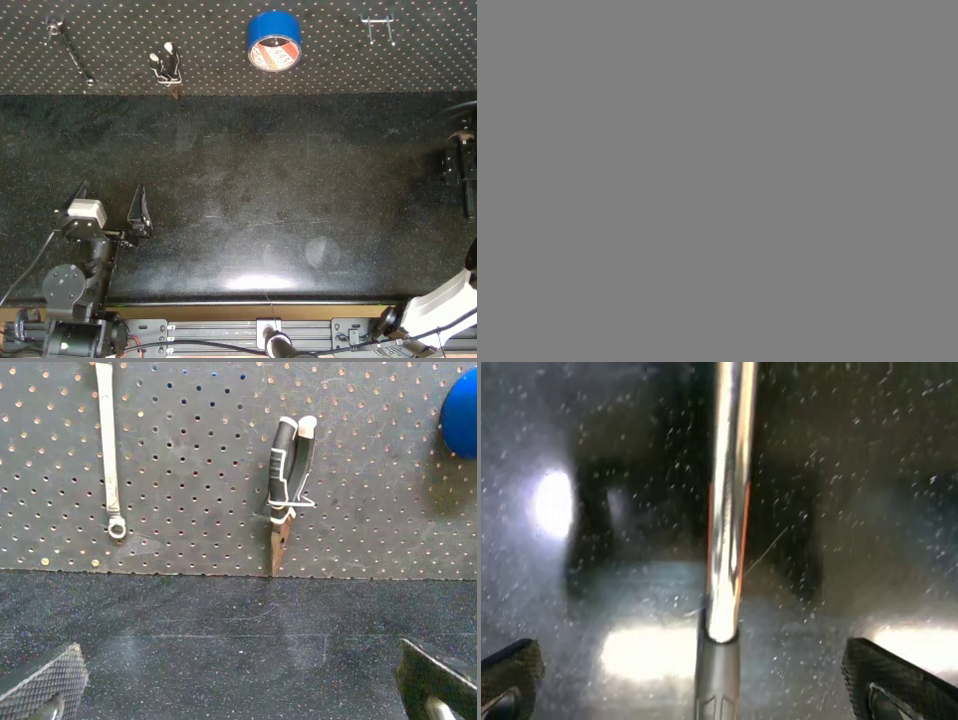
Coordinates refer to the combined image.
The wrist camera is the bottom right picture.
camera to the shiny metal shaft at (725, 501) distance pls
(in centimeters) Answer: 8.6 centimeters
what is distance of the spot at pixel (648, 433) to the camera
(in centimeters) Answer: 8.5 centimeters
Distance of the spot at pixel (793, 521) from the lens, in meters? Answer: 0.098 meters
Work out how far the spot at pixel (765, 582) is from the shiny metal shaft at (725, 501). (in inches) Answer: 1.3 inches
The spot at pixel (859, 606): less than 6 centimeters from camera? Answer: no
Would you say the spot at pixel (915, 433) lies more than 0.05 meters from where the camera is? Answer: yes
